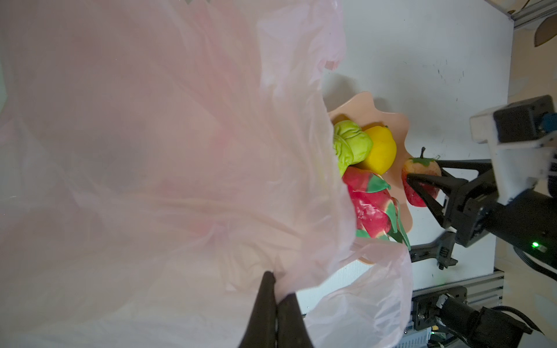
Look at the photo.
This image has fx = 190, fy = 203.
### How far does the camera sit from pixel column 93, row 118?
Approx. 9.4 inches.

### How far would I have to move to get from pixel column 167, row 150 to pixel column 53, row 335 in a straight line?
Approx. 9.6 inches.

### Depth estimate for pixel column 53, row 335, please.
Approx. 9.1 inches.

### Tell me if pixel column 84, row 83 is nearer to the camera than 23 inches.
Yes.

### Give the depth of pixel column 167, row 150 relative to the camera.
Approx. 10.6 inches.

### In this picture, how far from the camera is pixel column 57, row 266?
Approx. 9.2 inches.

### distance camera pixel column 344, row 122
Approx. 12.7 inches.

